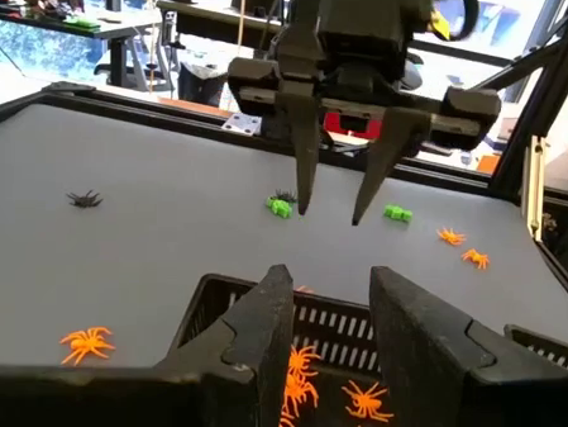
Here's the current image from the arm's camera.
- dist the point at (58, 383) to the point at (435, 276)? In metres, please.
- 0.429 metres
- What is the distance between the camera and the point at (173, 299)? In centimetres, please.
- 32.6 centimetres
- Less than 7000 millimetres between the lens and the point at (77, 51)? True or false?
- true
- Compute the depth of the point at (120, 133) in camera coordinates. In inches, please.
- 23.2 inches
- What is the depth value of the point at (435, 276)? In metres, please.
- 0.423 metres
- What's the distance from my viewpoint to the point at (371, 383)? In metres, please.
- 0.284 metres
